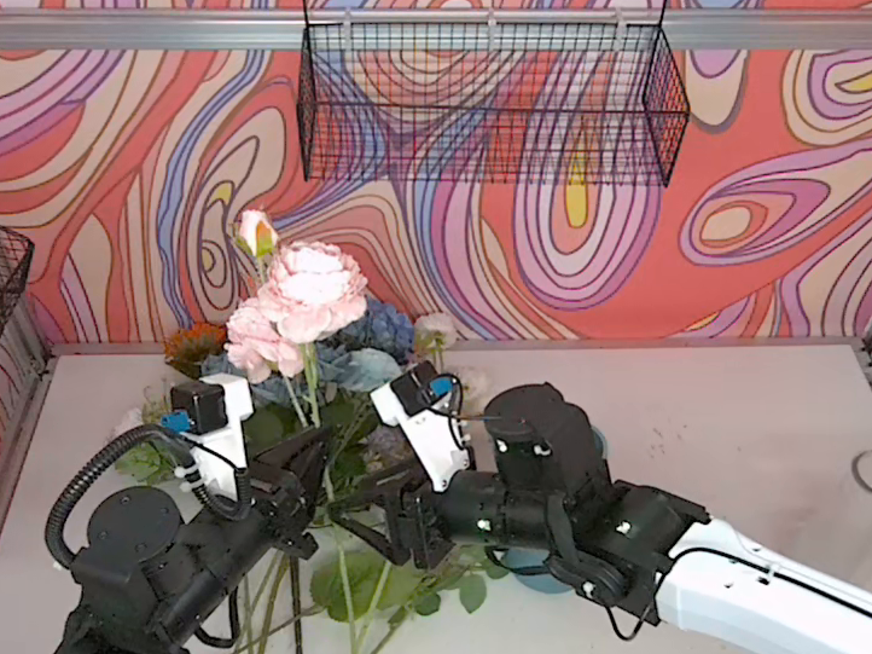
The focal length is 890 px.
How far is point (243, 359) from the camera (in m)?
0.693
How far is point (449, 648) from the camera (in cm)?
97.9
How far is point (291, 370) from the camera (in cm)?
69.4
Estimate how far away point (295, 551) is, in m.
0.652
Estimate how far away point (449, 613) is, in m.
0.976
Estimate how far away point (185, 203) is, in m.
1.112
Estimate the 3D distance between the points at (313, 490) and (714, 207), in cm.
71.3
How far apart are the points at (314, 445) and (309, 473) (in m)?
0.023
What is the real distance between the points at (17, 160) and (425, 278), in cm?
52.3
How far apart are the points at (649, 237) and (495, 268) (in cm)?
20.5
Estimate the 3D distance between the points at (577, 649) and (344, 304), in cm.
50.9
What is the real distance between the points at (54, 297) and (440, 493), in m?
0.781
